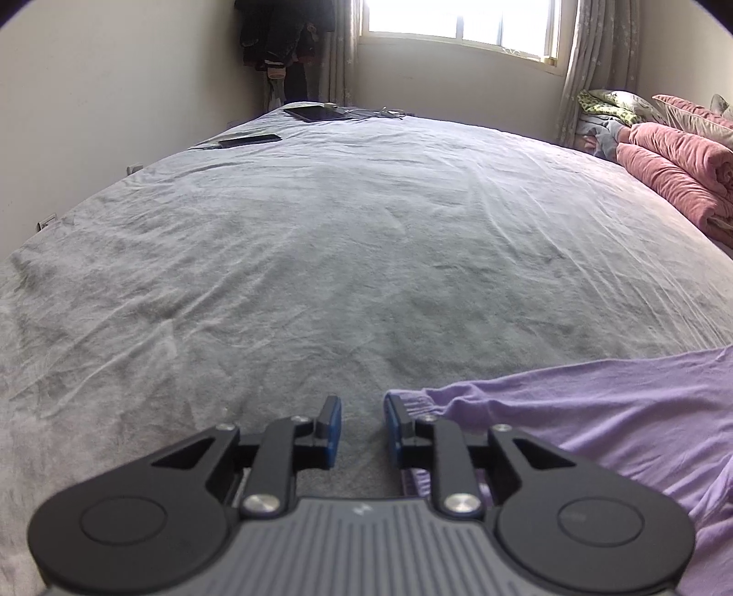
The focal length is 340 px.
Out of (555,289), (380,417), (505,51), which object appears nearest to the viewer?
(380,417)

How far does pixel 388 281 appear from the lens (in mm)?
293

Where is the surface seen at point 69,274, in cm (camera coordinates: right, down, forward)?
(-34.0, -5.6, 28.8)

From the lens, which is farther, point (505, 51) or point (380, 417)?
point (505, 51)

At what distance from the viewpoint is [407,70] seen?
1865 millimetres

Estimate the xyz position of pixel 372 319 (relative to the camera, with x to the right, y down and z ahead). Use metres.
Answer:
(0.008, -0.002, 0.256)

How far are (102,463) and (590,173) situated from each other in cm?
119.5

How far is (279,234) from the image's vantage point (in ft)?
1.157

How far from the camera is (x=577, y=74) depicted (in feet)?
4.792

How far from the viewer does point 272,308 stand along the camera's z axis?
0.260 meters

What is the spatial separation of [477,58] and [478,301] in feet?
7.833

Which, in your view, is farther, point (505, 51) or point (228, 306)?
point (505, 51)

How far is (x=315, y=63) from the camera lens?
1832 mm

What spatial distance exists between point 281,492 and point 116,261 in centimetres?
37.5

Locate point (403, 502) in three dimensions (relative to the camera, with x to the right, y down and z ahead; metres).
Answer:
(0.009, 0.036, 0.062)

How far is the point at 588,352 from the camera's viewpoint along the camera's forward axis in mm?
230

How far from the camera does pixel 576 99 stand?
156.0cm

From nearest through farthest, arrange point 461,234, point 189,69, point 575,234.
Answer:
point 461,234, point 575,234, point 189,69

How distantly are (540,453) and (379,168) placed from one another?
22.56 inches

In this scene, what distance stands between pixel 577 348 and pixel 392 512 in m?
0.243

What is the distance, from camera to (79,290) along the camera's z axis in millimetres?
269

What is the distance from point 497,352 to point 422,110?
2.351 meters

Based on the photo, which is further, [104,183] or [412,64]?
[412,64]
